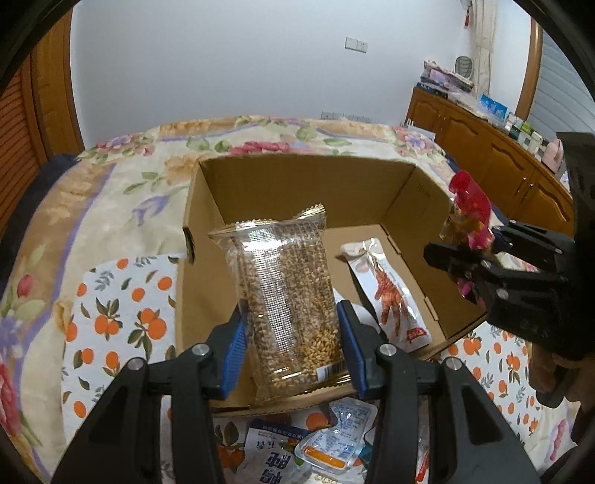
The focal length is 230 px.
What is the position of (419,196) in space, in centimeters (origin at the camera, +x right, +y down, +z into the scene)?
(18.2, -7.6, 29.7)

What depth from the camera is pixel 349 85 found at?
131.8cm

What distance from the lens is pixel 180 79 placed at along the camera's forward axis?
3.301 feet

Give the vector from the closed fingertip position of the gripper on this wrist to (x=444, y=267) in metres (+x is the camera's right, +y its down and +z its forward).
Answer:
(0.102, -0.021, 0.001)

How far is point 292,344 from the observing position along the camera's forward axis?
0.096 meters

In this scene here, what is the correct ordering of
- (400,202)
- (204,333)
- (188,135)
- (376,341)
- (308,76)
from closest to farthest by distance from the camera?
(376,341) → (204,333) → (400,202) → (188,135) → (308,76)

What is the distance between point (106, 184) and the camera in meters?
0.394

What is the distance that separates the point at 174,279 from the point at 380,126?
923 mm

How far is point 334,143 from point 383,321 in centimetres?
59.6

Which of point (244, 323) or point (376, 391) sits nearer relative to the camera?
point (376, 391)

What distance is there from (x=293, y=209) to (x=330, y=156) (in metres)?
0.088

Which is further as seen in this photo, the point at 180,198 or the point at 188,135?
the point at 188,135

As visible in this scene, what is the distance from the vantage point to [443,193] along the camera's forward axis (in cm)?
25.6

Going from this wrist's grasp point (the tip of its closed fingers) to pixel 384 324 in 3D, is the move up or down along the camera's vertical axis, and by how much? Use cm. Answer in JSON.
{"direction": "down", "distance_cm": 5.6}

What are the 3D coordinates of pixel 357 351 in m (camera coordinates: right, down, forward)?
(0.024, 0.040, 0.079)

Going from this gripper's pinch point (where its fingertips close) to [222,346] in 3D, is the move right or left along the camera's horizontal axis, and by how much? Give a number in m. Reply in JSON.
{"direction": "left", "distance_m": 0.028}

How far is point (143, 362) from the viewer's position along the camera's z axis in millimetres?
62

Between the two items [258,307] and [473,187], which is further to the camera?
[473,187]

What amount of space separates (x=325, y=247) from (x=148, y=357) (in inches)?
10.86

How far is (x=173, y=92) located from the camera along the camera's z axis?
1056mm

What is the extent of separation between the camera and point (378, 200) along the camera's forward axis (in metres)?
0.337

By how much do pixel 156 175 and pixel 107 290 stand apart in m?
0.344

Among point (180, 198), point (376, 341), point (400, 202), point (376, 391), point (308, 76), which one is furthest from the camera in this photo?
point (308, 76)

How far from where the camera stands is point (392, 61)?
1175 millimetres

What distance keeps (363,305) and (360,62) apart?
1.698m

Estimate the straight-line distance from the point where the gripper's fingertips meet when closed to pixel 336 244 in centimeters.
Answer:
21.7

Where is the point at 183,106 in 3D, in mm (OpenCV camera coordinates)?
(-736, -920, 1157)
